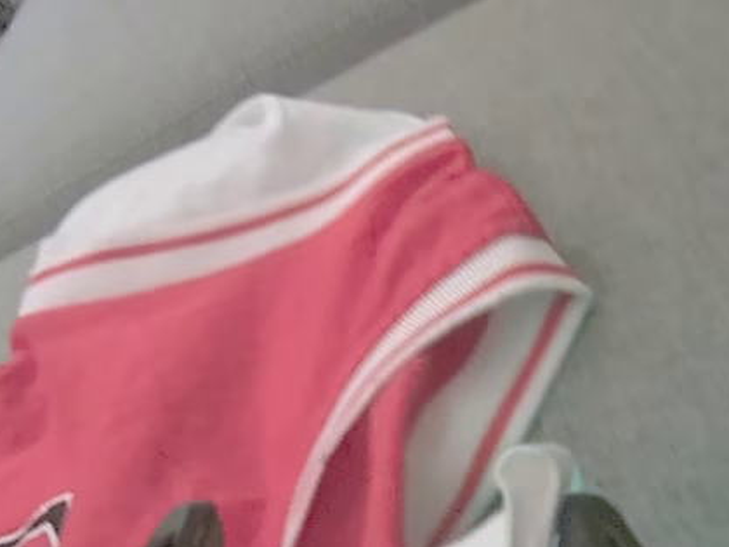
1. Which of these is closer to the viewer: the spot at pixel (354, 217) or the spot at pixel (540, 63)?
The spot at pixel (354, 217).
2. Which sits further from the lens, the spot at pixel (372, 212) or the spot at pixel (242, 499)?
The spot at pixel (372, 212).
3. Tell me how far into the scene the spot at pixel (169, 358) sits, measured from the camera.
227 millimetres.
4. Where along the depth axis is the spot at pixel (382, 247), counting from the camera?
218 millimetres.
